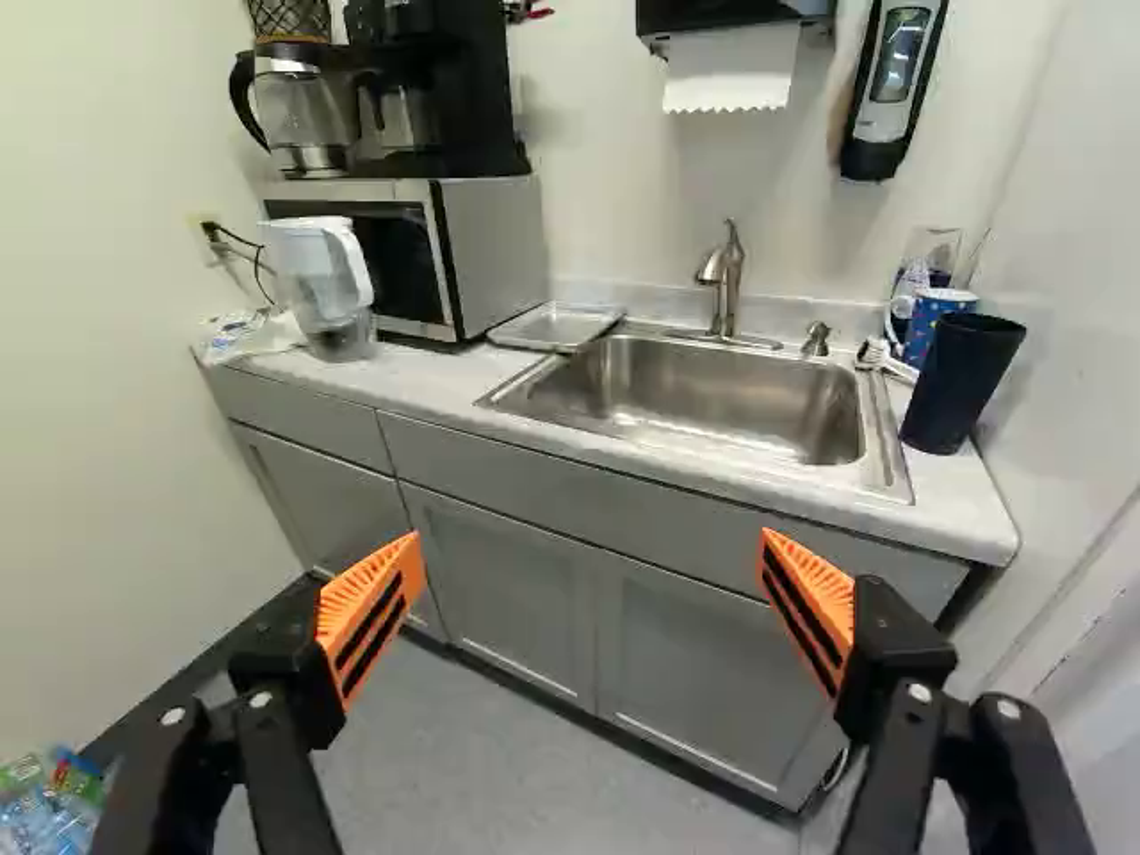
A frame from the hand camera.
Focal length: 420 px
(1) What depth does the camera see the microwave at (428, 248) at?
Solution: 76.1 centimeters
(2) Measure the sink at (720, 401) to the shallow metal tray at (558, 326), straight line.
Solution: 39.5 centimeters
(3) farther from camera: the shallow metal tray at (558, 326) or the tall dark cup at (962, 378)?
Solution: the shallow metal tray
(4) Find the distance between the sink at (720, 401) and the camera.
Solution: 92.2 centimeters
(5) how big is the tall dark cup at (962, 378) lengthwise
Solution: 18.1 centimeters
